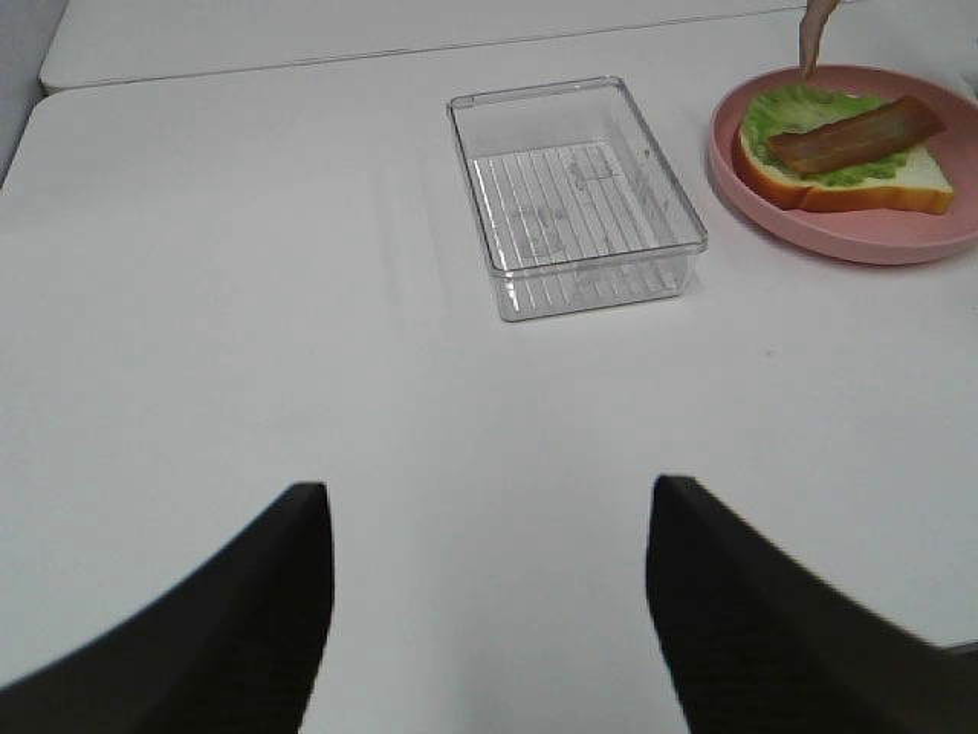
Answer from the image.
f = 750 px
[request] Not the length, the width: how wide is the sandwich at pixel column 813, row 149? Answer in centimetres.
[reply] Just about 13 centimetres.
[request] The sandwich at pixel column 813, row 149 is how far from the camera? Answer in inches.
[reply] Its depth is about 21 inches.
